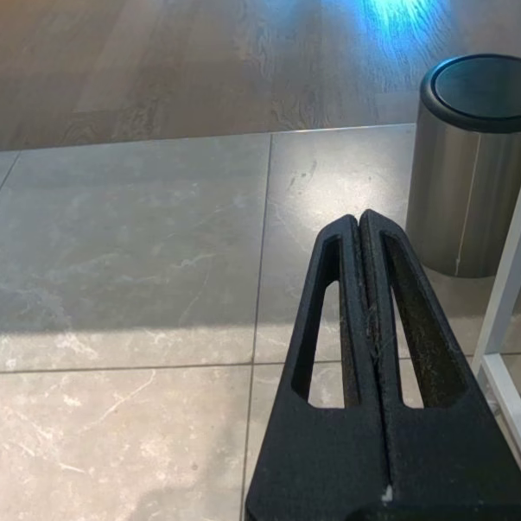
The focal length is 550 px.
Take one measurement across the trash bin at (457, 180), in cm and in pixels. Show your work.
Actual span ≈ 35.5 cm
Edge pixels: (433, 269), (493, 54)
Span in pixels = √((493 − 433)² + (269 − 54)²) = 223 px
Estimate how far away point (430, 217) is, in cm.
90.4
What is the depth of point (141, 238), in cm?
105.8
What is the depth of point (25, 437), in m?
0.812
